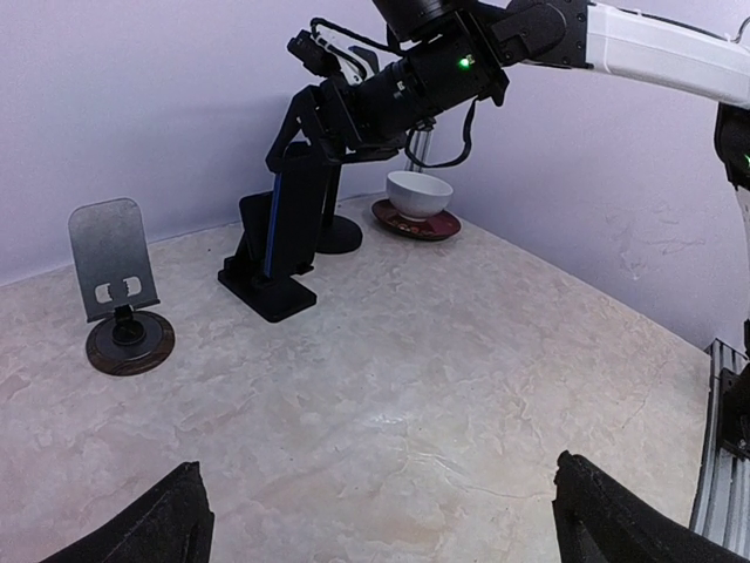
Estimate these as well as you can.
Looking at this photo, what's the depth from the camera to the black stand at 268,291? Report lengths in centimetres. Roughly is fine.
It's about 46 cm away.

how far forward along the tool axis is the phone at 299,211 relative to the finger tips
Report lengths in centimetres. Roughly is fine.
Approx. 33 cm.

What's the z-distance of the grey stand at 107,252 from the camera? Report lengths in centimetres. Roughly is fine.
Looks like 30 cm.

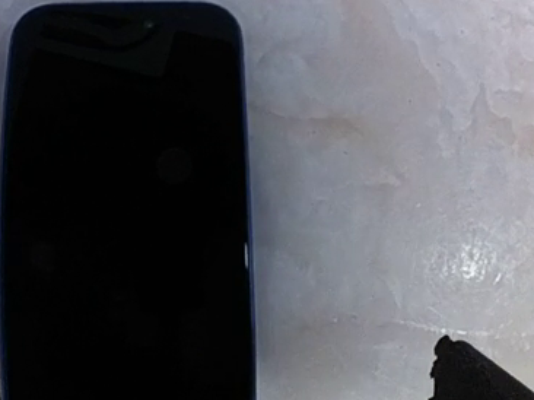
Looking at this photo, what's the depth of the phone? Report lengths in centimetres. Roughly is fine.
It's about 14 cm away.

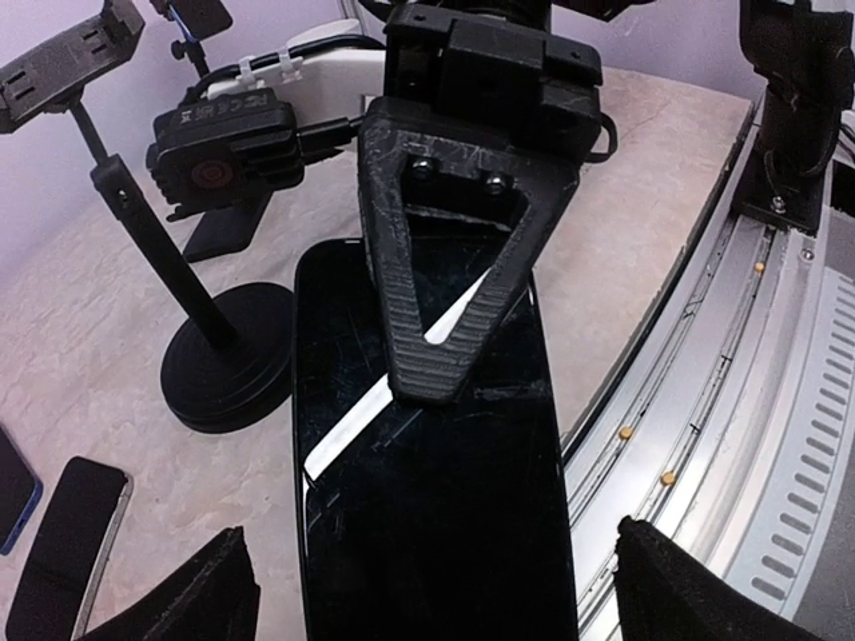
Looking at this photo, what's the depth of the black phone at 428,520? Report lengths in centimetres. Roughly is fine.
It's about 11 cm away.

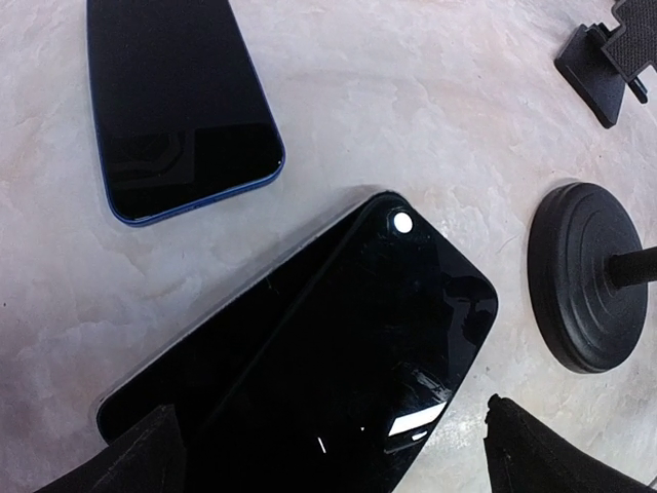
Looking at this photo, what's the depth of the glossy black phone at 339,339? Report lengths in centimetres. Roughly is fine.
It's about 12 cm away.

